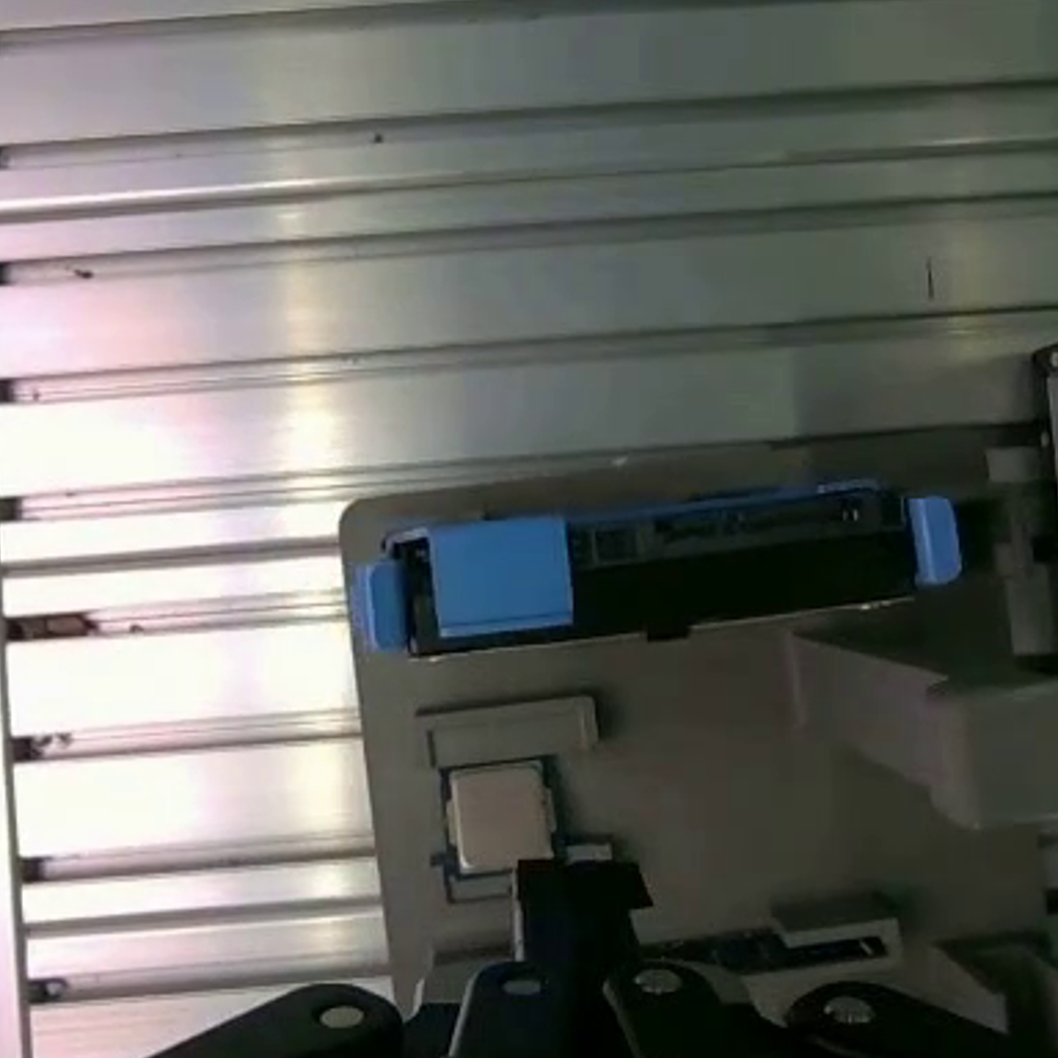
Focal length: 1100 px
Input: Estimate the small processor chip's real width, not how big it looks in the image. In cm, please.
Output: ~3.4 cm
Input: From where the camera stands, is the small processor chip or the disk closer?
Output: the disk
Input: Find the real distance, not the image one, between the small processor chip at [505, 814] and the disk at [646, 582]. In cm, please.
Output: ~16.1 cm
